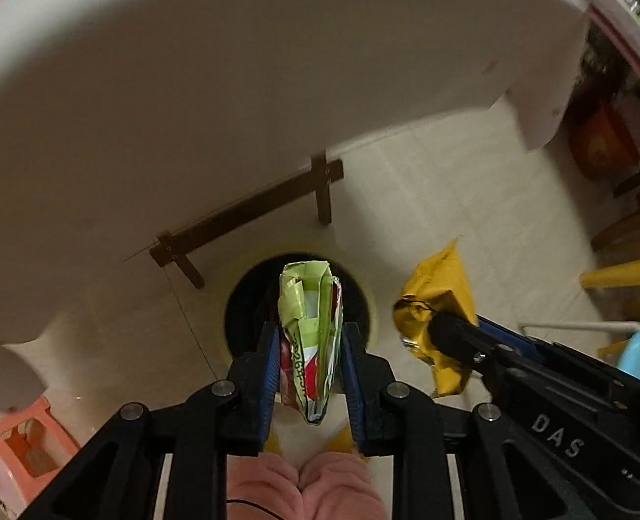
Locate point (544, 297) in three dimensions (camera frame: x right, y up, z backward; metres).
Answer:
(0.719, -0.122, -0.768)

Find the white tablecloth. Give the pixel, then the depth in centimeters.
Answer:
(207, 72), 9.6 centimeters

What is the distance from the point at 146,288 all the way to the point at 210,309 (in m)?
0.171

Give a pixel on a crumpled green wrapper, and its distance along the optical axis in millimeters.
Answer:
(309,317), 105 millimeters

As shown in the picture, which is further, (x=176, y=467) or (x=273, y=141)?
(x=273, y=141)

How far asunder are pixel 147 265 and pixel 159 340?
18.3cm

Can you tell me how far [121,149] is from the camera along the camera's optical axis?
10.6 cm

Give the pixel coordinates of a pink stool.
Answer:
[19,449]

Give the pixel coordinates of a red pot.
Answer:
[600,141]

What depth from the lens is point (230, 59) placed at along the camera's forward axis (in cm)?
9.7

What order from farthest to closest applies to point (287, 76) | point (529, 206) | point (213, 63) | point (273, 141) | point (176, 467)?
1. point (529, 206)
2. point (273, 141)
3. point (287, 76)
4. point (213, 63)
5. point (176, 467)

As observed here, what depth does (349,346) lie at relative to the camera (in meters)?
0.098

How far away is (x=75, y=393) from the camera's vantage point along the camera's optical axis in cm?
54.7

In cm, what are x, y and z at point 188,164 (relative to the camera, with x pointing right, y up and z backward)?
(-7.1, 5.2, -14.8)

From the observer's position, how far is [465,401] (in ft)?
2.102

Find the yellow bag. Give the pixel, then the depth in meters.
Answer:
(441, 302), 0.135 meters

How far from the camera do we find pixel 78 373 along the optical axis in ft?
1.842

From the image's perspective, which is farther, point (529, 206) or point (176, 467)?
point (529, 206)

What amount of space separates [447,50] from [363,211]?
0.580 m

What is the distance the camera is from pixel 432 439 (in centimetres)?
5.3

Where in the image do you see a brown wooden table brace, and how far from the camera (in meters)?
(252, 214), 0.559 meters

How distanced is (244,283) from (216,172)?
310mm

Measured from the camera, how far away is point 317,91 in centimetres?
14.7
